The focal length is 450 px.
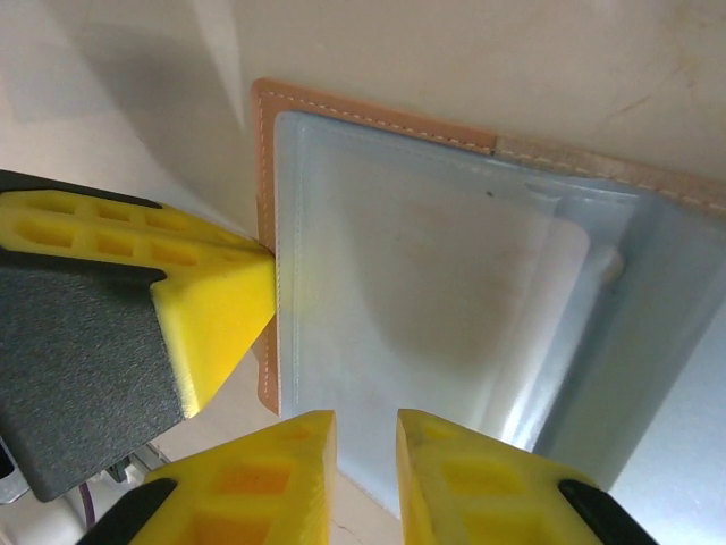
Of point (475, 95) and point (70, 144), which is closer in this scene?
point (475, 95)

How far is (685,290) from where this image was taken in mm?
63

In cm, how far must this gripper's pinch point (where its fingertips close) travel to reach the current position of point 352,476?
5.6

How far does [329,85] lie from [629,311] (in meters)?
0.070

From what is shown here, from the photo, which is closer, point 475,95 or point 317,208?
point 475,95

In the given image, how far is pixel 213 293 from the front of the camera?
9.6cm

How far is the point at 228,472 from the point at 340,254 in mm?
52

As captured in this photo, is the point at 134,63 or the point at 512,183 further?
the point at 134,63

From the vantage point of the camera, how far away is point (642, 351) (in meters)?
0.071

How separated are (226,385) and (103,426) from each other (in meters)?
0.085

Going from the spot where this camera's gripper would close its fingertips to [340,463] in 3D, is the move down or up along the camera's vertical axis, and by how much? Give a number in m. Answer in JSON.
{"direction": "down", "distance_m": 0.027}

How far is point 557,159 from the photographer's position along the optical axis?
70 millimetres

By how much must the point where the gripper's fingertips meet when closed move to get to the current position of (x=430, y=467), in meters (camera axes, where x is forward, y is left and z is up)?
(-0.027, -0.009, 0.004)

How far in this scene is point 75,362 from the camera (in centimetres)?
8.4

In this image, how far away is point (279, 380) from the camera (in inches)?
5.59

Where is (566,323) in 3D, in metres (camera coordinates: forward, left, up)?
(0.077, -0.036, -0.009)

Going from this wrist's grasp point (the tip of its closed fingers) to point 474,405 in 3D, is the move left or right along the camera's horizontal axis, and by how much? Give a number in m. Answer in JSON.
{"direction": "right", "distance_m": 0.023}

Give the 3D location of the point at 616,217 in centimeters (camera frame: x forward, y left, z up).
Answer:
(6.6, -3.8, 0.8)

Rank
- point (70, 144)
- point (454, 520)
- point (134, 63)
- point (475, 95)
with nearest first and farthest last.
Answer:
point (454, 520) < point (475, 95) < point (134, 63) < point (70, 144)

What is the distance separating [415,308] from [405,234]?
16mm

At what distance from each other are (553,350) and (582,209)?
0.027 meters

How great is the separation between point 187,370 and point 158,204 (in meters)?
0.052

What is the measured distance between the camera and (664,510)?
0.261ft

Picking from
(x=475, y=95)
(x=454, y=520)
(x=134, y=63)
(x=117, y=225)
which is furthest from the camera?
(x=134, y=63)

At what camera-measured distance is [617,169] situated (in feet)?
0.216

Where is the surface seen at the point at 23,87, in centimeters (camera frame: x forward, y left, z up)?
(18.6, 14.2, 7.8)

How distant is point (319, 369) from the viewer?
0.126m
